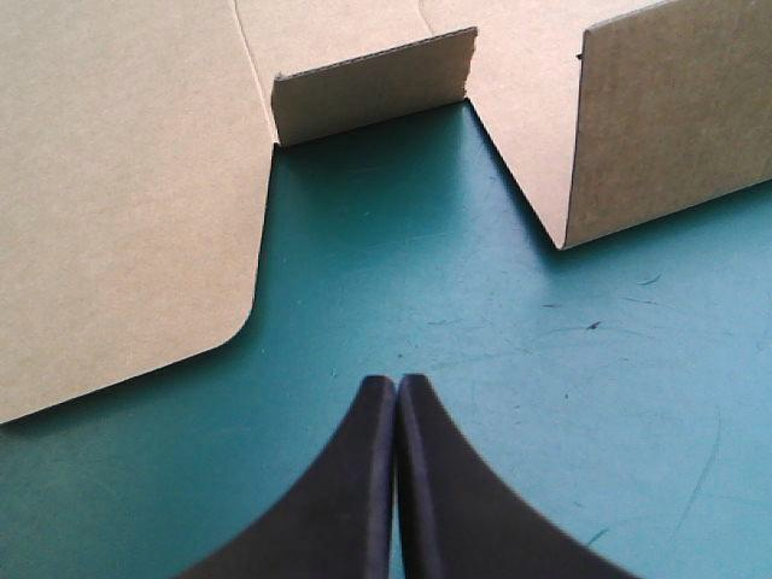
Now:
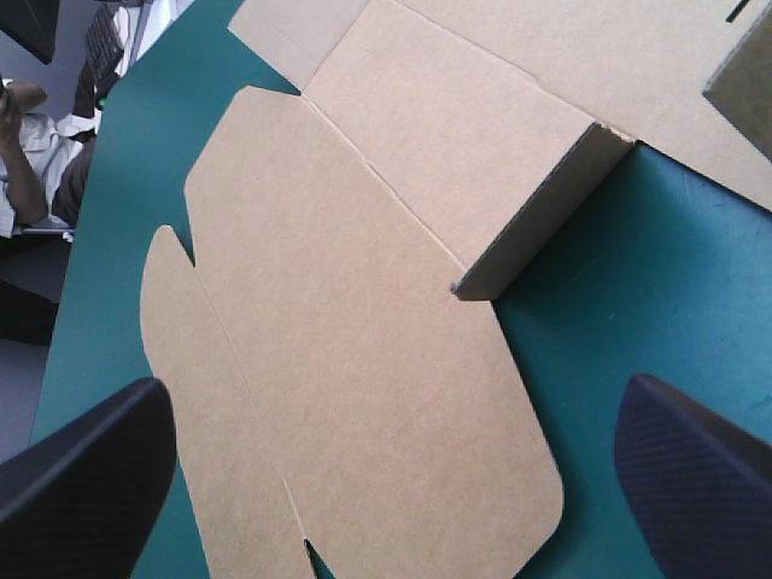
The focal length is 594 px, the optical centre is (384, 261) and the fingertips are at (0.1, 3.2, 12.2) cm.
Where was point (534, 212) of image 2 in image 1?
[369, 75]
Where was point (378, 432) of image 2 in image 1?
[76, 201]
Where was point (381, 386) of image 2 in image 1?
[108, 162]
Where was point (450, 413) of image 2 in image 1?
[172, 217]
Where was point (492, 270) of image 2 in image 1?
[300, 105]
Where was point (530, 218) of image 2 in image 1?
[362, 78]
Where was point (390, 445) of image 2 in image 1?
[83, 217]
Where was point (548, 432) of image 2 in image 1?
[259, 274]
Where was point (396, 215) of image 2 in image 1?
[223, 23]
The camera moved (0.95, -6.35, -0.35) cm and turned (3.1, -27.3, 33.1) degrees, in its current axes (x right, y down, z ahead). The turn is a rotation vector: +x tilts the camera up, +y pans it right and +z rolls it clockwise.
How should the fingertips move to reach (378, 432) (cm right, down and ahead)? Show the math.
Same point in image 1: (76, 201)
Lens distortion: small
Without the rotation = (76, 201) rotated by (-3.1, 27.3, -33.1) degrees = (393, 320)
Disparity in y = 320 - 432 = -112 px
Pixels from centre = 320 - 261 = 59 px
Depth = (focal length * move down - pixels from centre * move ahead) / disparity = (594 * (-6.35) - 59 * (-0.35)) / (-112) = (-3771.9 - (-20.65)) / (-112) = -3751.25 / (-112) = 33.5 cm
Right of the camera = (x - centre x) * depth / focal length = (378 - 384) * 33.5 / 594 = -0.3 cm
Down from the camera = (y - centre y) * depth / focal length = (432 - 261) * 33.5 / 594 = 9.6 cm
Offset = (right, down, depth) - fingertips = (-0.3, 9.6, 33.5) - (0.1, 3.2, 12.2) = (-0.4, 6.4, 21.3) cm
Is that point where the fingertips would close? no
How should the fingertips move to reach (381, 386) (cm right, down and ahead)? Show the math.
Same point in image 1: (108, 162)
Lens distortion: small
Without the rotation = (108, 162) rotated by (-3.1, 27.3, -33.1) degrees = (396, 276)
Disparity in y = 276 - 386 = -110 px
Pixels from centre = 276 - 261 = 15 px
Depth = (focal length * move down - pixels from centre * move ahead) / disparity = (594 * (-6.35) - 15 * (-0.35)) / (-110) = (-3771.9 - (-5.25)) / (-110) = -3766.65 / (-110) = 34.2 cm
Right of the camera = (x - centre x) * depth / focal length = (381 - 384) * 34.2 / 594 = -0.2 cm
Down from the camera = (y - centre y) * depth / focal length = (386 - 261) * 34.2 / 594 = 7.2 cm
Offset = (right, down, depth) - fingertips = (-0.2, 7.2, 34.2) - (0.1, 3.2, 12.2) = (-0.3, 4.0, 22.0) cm
Is that point where the fingertips would close? no
